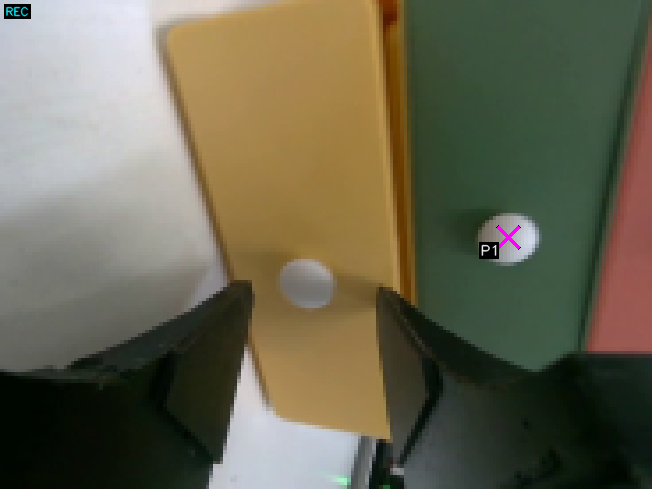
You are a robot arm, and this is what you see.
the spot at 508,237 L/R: right
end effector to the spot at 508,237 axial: 1.7 cm
